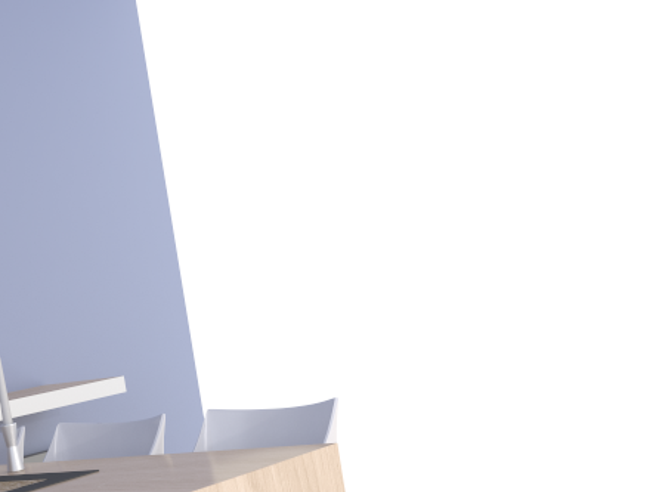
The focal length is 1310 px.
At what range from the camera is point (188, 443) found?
5.87 metres

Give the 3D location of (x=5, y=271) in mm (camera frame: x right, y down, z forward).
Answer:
(-1269, 102, 5210)

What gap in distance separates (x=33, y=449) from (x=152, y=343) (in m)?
0.81

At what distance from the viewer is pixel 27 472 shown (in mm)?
3349

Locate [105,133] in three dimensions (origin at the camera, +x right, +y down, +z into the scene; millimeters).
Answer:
(-962, -484, 5752)

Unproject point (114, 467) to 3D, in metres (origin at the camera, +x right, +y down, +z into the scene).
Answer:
(-0.51, 0.53, 3.14)

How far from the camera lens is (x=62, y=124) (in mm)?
5563

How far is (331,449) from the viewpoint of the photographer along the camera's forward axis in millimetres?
2908

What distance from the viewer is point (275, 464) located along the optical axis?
2750 mm

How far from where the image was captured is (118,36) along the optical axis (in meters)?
5.90

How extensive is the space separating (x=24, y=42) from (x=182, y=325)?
4.65 feet

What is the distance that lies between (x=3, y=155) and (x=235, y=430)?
228cm

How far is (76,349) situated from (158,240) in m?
0.72

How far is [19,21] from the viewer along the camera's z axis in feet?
17.9

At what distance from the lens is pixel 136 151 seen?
232 inches

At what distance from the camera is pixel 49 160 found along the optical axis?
5475 mm

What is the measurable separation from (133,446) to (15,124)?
208 cm
